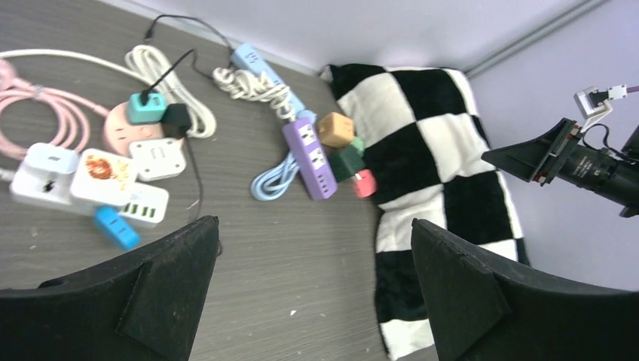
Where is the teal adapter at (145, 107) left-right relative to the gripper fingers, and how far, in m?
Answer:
0.225 to the left
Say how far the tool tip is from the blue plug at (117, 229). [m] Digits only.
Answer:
0.302
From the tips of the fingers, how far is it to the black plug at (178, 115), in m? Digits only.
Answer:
0.368
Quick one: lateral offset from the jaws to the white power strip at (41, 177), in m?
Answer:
0.310 to the left
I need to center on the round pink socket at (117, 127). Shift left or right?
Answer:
left
